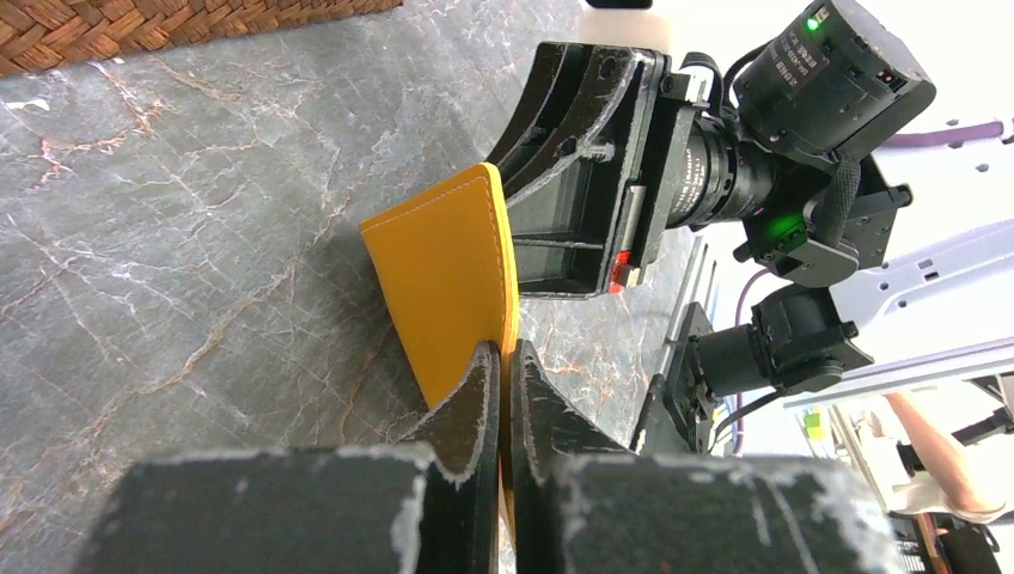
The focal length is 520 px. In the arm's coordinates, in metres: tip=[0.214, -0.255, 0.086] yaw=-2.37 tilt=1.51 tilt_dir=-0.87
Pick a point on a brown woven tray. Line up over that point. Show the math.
Brown woven tray: pixel (57, 32)
Spot straight below the gripper: (347, 418)
Offset right in the image ≈ -0.123 m
Offset up in the image ≈ 0.067 m
Image right, in the arm's axes = (cos(yaw), sin(yaw)) = (cos(-2.37), sin(-2.37)) = (-0.717, -0.697)
Image up, in the arm's axes = (-sin(yaw), cos(yaw)) = (0.697, -0.717)
Move = offset right × image right + offset up × image up = -0.123 × (-0.717, -0.697) + 0.067 × (0.697, -0.717) = (0.135, 0.038) m
Goal = tip + move = (0.214, -0.255) + (0.135, 0.038) = (0.349, -0.217) m
Length of the move = √(0.135² + 0.038²) = 0.140 m
Lined up to begin with (within 0.02 m)? 0.140 ≥ 0.02, so no
